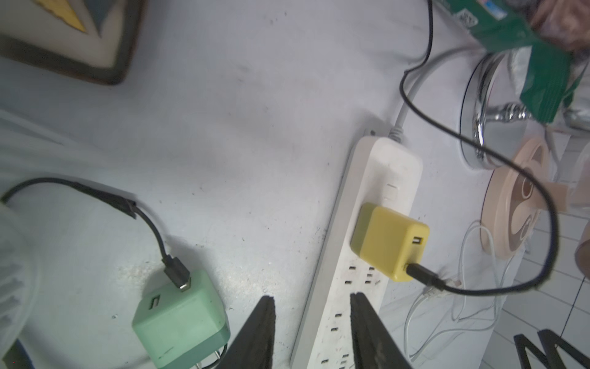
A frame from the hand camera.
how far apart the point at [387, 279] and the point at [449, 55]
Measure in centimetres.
23.4 centimetres
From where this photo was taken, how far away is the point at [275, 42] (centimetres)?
13.9 centimetres
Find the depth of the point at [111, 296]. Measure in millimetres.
125 millimetres
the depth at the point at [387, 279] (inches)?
8.0 inches
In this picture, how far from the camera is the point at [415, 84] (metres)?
0.209 metres
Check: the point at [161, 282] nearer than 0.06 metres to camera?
no
